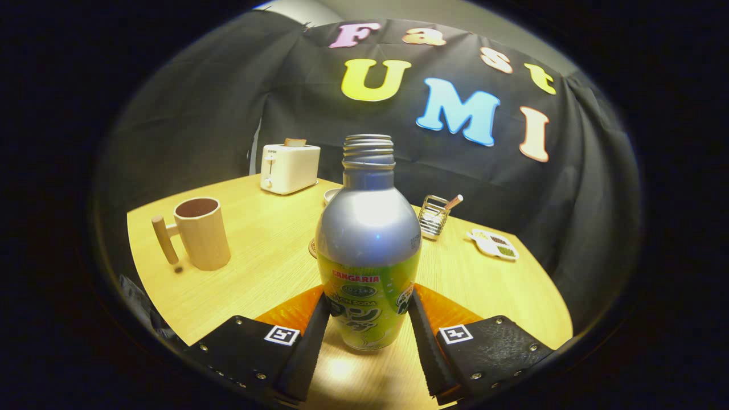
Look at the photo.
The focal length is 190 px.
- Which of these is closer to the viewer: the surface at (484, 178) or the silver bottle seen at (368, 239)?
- The silver bottle seen at (368, 239) is nearer the lens.
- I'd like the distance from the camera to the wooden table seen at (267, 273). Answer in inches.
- It's roughly 9.5 inches from the lens.
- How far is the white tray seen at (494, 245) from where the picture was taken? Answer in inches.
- Depth: 17.0 inches.
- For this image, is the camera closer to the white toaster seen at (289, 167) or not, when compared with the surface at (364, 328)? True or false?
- False.
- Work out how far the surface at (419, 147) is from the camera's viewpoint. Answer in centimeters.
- It's roughly 67.1 centimeters from the lens.
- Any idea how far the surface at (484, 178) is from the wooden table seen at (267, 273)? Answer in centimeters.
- Roughly 76.5 centimeters.
